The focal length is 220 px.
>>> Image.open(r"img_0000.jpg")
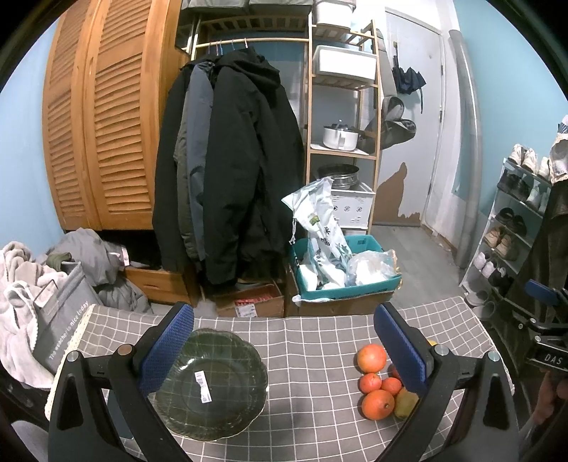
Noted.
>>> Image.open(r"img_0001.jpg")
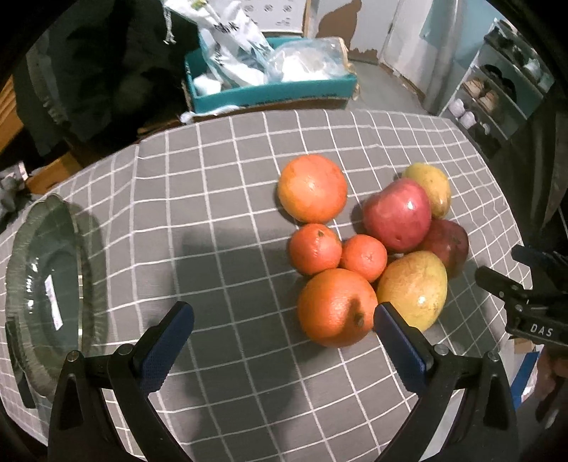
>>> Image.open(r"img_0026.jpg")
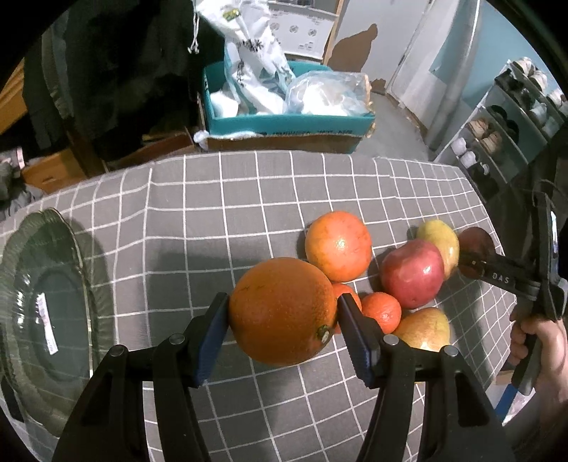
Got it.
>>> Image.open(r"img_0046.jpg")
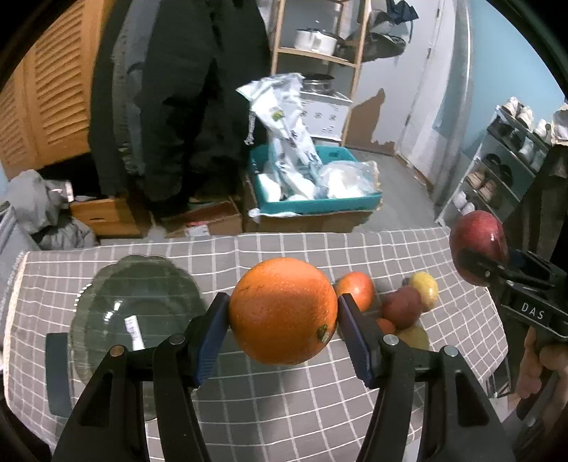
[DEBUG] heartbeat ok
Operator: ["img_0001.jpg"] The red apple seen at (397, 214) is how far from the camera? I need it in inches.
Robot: 6.7 inches.
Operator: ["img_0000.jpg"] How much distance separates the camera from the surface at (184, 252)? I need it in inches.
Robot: Close to 27.0 inches.
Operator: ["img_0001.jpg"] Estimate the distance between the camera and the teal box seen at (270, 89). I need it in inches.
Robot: It's about 13.1 inches away.
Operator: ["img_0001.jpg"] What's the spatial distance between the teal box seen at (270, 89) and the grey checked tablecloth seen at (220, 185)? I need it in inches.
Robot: About 9.9 inches apart.
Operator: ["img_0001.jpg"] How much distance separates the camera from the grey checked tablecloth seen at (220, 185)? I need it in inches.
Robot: Maybe 8.6 inches.
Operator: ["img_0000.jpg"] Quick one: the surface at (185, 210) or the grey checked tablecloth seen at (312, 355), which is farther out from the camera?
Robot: The surface at (185, 210) is farther.
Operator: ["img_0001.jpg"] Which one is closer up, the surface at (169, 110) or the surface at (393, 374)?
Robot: The nearer one is the surface at (393, 374).
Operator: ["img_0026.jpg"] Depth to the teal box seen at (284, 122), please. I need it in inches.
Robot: About 13.9 inches.
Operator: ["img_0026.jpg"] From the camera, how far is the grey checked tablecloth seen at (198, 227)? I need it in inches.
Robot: About 7.9 inches.
